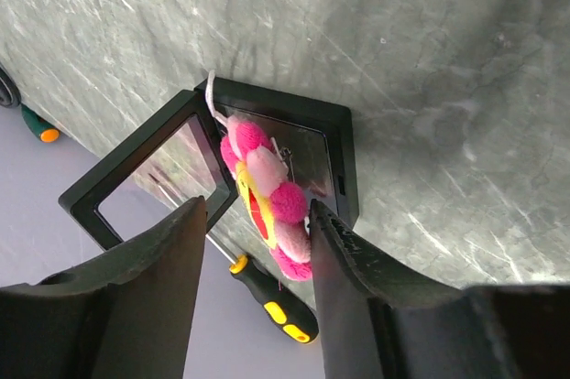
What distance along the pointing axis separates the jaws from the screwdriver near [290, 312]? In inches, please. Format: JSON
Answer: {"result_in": 1.1}
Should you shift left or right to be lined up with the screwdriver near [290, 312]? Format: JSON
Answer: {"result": "right"}
